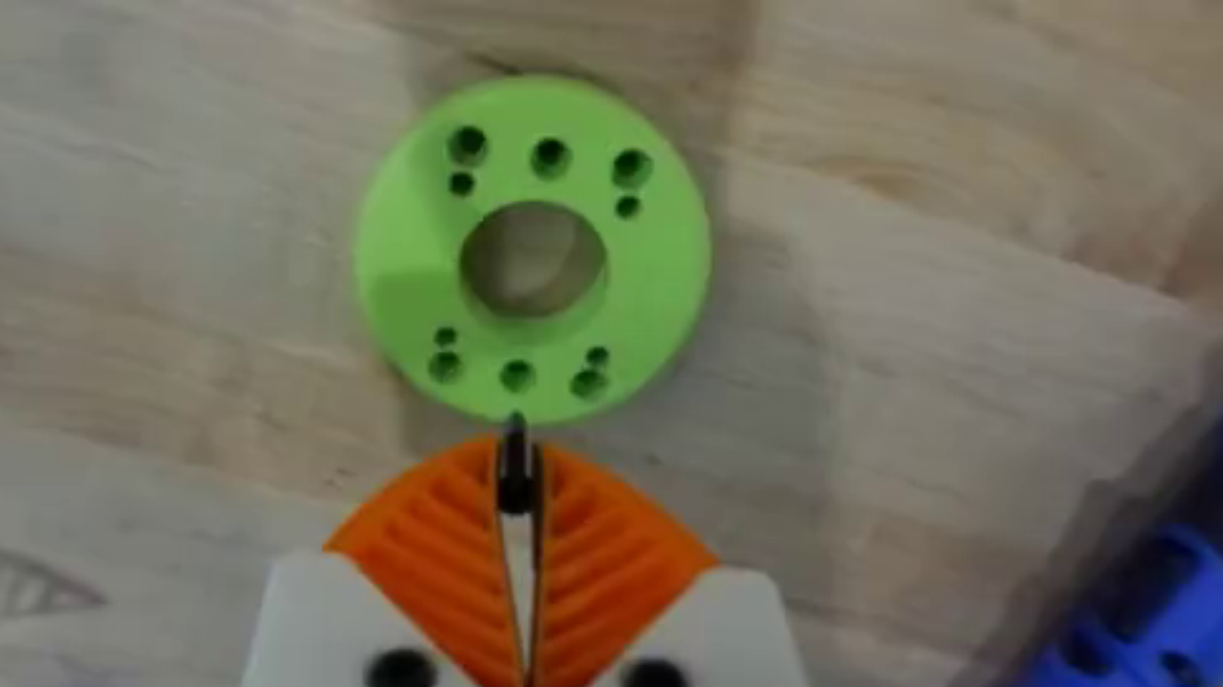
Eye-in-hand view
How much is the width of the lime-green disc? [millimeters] 87 millimeters
